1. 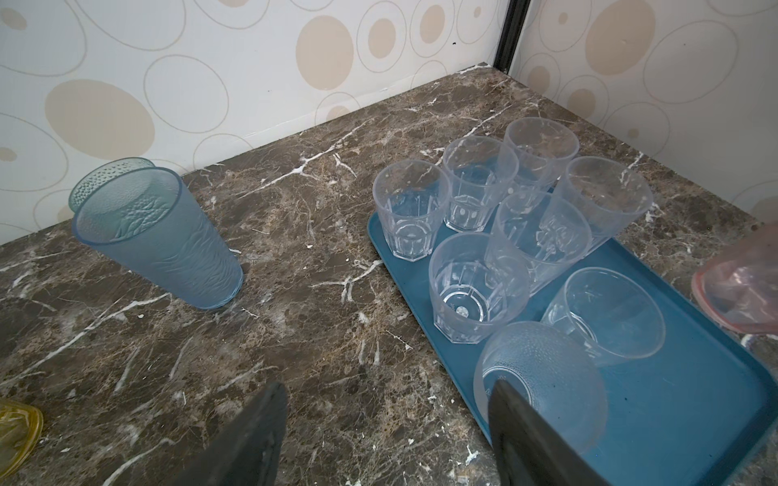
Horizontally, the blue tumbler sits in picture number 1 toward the left.
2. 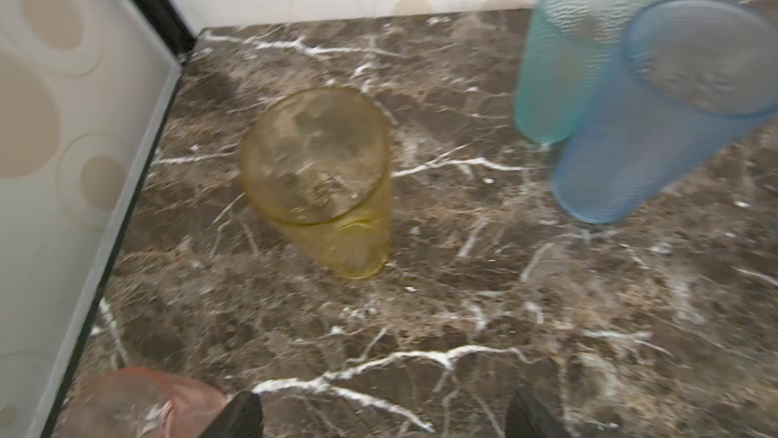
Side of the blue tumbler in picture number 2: right.
